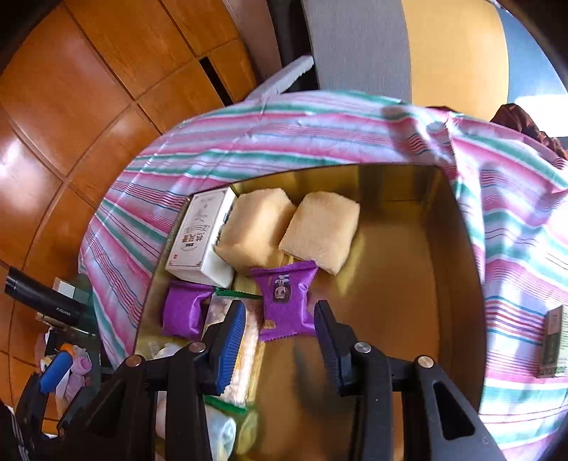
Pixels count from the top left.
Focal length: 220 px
In terms of distance to the camera, between the point at [375, 306] and the point at [179, 156] the larger belongs to the point at [179, 156].
Out of the point at [251, 264] and the point at [125, 154], closest to the camera is the point at [251, 264].
The point at [427, 367] lies at roughly 2 inches from the camera.
